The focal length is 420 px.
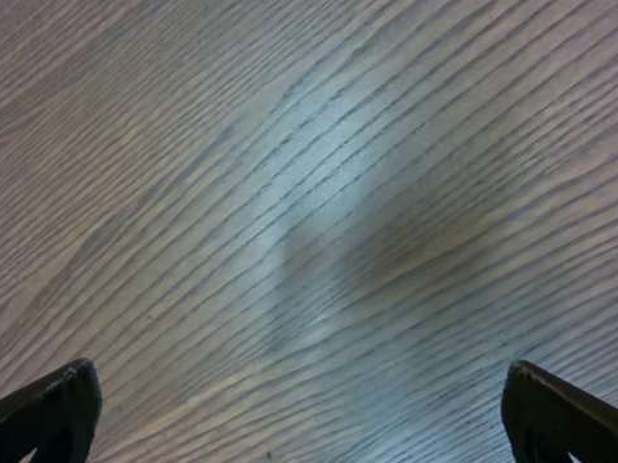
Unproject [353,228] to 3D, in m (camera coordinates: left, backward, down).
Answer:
(-0.024, -0.229, -0.002)

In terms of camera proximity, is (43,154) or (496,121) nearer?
(496,121)

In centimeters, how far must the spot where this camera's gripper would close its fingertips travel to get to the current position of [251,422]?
17.8

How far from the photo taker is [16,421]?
0.220ft

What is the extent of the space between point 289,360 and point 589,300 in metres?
0.162

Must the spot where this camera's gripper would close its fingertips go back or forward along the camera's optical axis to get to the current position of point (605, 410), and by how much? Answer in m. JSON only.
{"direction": "back", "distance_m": 0.025}

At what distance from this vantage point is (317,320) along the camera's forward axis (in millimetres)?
237

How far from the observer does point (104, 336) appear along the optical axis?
258 mm

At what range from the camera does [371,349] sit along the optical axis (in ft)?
0.771

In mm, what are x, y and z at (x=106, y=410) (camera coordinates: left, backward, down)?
(130, -264, 116)

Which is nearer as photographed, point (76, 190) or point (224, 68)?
point (224, 68)

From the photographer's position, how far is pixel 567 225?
21.3cm

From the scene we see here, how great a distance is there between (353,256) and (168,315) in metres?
0.117

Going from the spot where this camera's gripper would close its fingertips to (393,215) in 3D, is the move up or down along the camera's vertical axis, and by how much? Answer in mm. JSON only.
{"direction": "up", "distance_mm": 43}

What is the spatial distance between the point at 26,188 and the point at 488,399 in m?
0.300

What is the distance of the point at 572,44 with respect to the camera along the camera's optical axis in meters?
0.204

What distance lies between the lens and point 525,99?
0.209m

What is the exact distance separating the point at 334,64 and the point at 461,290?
0.137 meters

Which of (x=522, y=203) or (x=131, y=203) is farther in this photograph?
(x=131, y=203)

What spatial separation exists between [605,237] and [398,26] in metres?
0.149

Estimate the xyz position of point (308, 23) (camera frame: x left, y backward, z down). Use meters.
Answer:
(0.000, -0.220, -0.110)

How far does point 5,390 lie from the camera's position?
274 mm

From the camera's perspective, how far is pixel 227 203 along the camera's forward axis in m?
0.237

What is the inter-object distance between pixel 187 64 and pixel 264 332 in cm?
15.9

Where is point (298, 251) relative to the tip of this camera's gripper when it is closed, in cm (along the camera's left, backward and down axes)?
(0.4, -14.0, -2.3)
